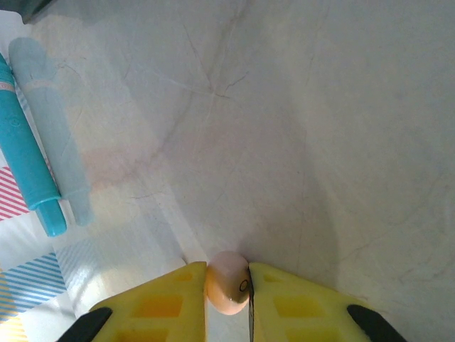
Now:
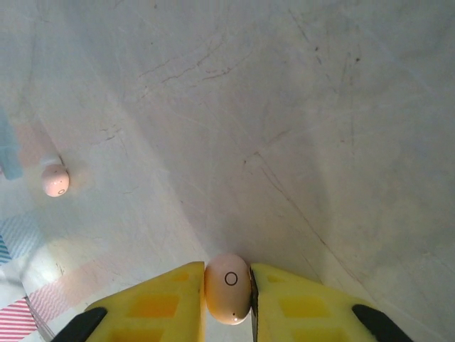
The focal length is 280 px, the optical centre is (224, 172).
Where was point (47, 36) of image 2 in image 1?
[217, 117]
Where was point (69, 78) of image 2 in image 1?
[252, 187]
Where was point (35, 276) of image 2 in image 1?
hidden
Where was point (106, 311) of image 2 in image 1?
on the gripper
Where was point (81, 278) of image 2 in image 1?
out of view
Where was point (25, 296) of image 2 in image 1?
hidden
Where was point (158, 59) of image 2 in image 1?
out of view
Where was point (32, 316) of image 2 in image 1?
out of view
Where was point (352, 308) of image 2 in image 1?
on the gripper
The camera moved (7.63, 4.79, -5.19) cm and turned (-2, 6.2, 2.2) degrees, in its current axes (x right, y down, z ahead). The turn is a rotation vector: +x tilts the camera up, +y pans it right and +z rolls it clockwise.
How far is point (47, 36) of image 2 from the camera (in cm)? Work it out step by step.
Match in image 1: (217, 117)
Lens distortion: small
With the camera's turn undone = (217, 117) rotated by (2, -6.2, -2.2) degrees = (184, 107)
Disparity in x = 184 - 47 = 137 px
Pixels from centre = 184 - 224 = -40 px
Depth = (focal length · move right - pixels from centre · move ahead) / disparity = (280 · 7.63 - (-40) · (-5.19)) / 137 = (2136.4 - 207.6) / 137 = 1928.8 / 137 = 14.1 cm
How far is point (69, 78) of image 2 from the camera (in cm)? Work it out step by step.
Match in image 1: (252, 187)
Lens distortion: small
With the camera's turn undone = (252, 187) rotated by (2, -6.2, -2.2) degrees = (222, 177)
Disparity in x = 222 - 69 = 153 px
Pixels from centre = 222 - 224 = -2 px
Depth = (focal length · move right - pixels from centre · move ahead) / disparity = (280 · 7.63 - (-2) · (-5.19)) / 153 = (2136.4 - 10.38) / 153 = 2126.02 / 153 = 13.9 cm
